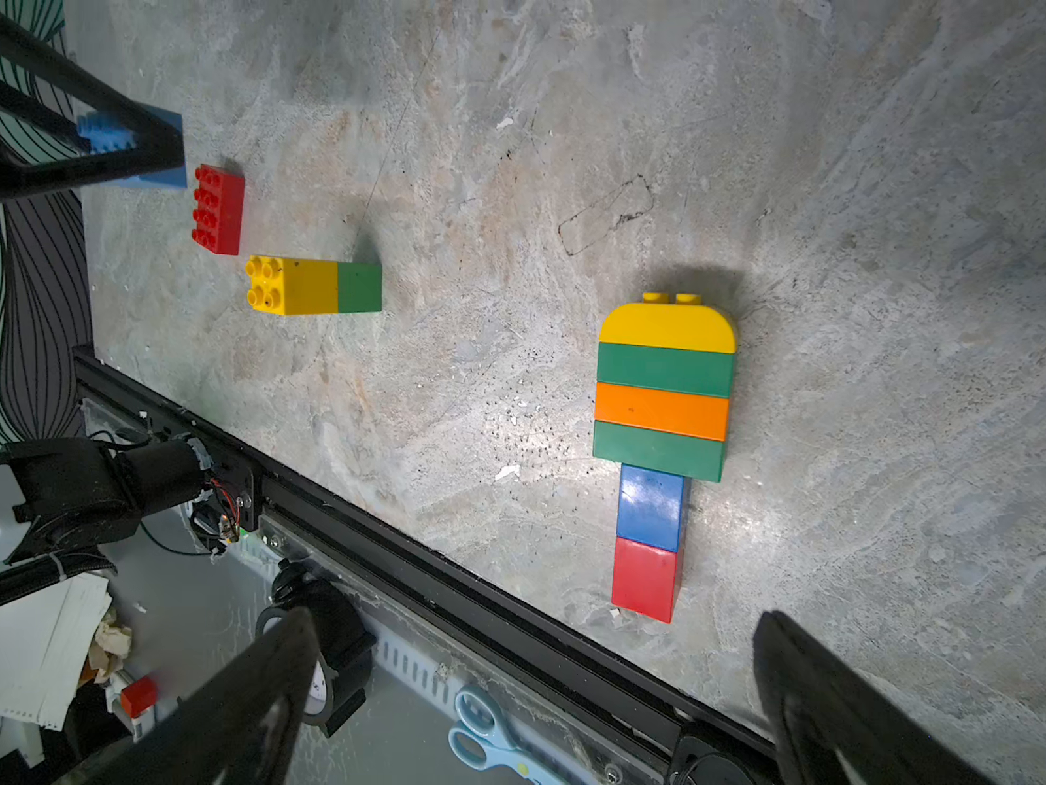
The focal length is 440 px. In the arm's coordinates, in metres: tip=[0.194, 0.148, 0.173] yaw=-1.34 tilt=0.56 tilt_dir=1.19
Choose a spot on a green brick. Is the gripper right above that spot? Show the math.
Green brick: at (658, 451)
Spot straight below the gripper: (660, 458)
Error right in the picture ~ -0.001 m
Error up in the picture ~ 0.003 m
Picture right, in the arm's axes = (cos(yaw), sin(yaw)) = (cos(-1.34), sin(-1.34)) = (0.229, -0.973)
Picture up, in the arm's axes = (-sin(yaw), cos(yaw)) = (0.973, 0.229)
Move = error right * picture right + error up * picture up = -0.001 * (0.229, -0.973) + 0.003 * (0.973, 0.229) = (0.003, 0.002) m
Goal = tip + move = (0.194, 0.148) + (0.003, 0.002) = (0.197, 0.150) m
Length of the move = sqrt(0.003**2 + 0.002**2) = 0.004 m
Lined up (within 0.02 m)? 0.004 < 0.02, so yes
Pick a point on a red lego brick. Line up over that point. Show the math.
Red lego brick: at (218, 194)
Spot straight below the gripper: (660, 458)
Error right in the picture ~ -0.374 m
Error up in the picture ~ 0.157 m
Picture right, in the arm's axes = (cos(yaw), sin(yaw)) = (cos(-1.34), sin(-1.34)) = (0.229, -0.973)
Picture up, in the arm's axes = (-sin(yaw), cos(yaw)) = (0.973, 0.229)
Move = error right * picture right + error up * picture up = -0.374 * (0.229, -0.973) + 0.157 * (0.973, 0.229) = (0.067, 0.400) m
Goal = tip + move = (0.194, 0.148) + (0.067, 0.400) = (0.261, 0.548) m
Length of the move = sqrt(0.067**2 + 0.400**2) = 0.406 m
Lined up already (within 0.02 m)? 0.406 >= 0.02, so no
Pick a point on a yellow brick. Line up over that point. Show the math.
Yellow brick: at (292, 284)
Spot straight below the gripper: (660, 458)
Error right in the picture ~ -0.215 m
Error up in the picture ~ 0.081 m
Picture right, in the arm's axes = (cos(yaw), sin(yaw)) = (cos(-1.34), sin(-1.34)) = (0.229, -0.973)
Picture up, in the arm's axes = (-sin(yaw), cos(yaw)) = (0.973, 0.229)
Move = error right * picture right + error up * picture up = -0.215 * (0.229, -0.973) + 0.081 * (0.973, 0.229) = (0.030, 0.228) m
Goal = tip + move = (0.194, 0.148) + (0.030, 0.228) = (0.224, 0.376) m
Length of the move = sqrt(0.030**2 + 0.228**2) = 0.230 m
Lined up already (within 0.02 m)? 0.230 >= 0.02, so no
